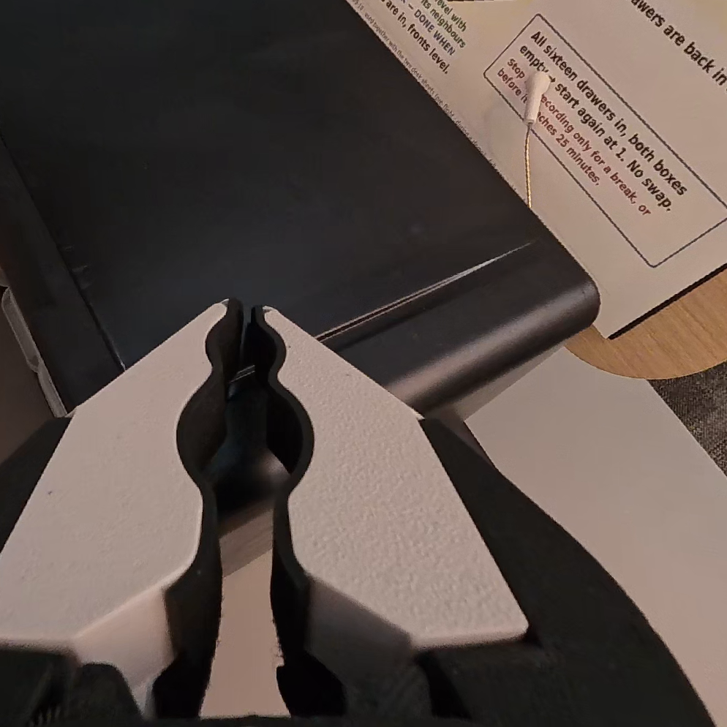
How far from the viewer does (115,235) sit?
153 millimetres

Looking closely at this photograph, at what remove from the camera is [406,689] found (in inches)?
2.40

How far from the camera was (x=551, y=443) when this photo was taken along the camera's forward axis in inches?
17.23

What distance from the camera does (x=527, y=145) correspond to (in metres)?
0.29

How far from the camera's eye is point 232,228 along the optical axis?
16.7 cm

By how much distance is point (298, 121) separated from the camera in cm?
19.5

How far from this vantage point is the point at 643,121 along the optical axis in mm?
276

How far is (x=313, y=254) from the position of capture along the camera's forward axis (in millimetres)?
173
